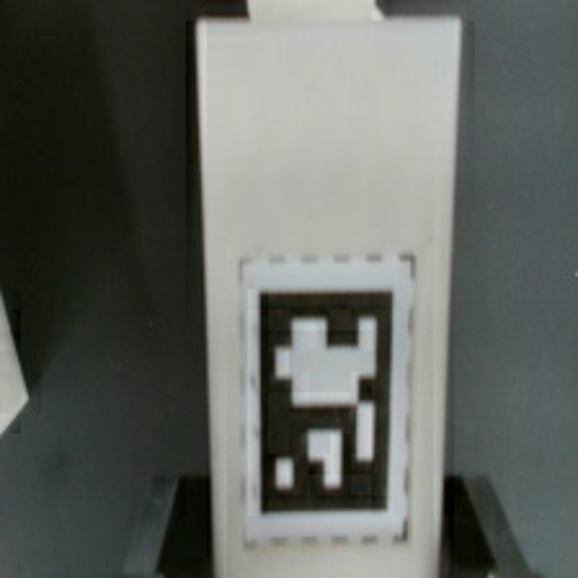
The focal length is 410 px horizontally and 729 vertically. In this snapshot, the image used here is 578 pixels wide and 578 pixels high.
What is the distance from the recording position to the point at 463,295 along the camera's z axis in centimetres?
13.3

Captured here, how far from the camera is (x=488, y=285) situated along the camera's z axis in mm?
133

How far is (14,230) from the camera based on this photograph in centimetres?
12.2

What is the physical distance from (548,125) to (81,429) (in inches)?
6.18

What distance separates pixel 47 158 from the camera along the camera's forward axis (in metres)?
0.120

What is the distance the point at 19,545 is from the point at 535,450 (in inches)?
6.95

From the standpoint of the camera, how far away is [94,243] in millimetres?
124

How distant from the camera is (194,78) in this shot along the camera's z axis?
4.67 inches

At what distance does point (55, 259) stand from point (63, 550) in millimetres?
56

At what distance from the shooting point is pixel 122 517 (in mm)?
137

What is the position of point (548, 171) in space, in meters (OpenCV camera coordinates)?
(0.080, -0.020, 0.129)

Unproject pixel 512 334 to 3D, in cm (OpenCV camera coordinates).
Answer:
(7.3, 0.9, 13.6)

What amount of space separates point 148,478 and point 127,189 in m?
0.054

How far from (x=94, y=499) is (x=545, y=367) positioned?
153mm

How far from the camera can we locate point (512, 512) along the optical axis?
14.5cm

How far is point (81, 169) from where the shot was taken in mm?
121

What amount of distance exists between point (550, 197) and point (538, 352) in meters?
0.029

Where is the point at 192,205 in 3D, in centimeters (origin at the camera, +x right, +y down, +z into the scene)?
(-3.1, -1.4, 12.4)
